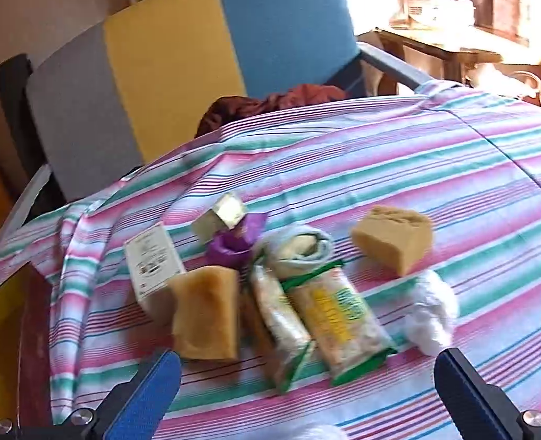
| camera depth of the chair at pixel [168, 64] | 86.3 centimeters |
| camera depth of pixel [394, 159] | 41.6 centimeters |
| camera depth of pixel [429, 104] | 53.7 centimeters |
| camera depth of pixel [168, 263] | 29.5 centimeters |
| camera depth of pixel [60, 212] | 55.4 centimeters |
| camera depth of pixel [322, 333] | 24.1 centimeters |
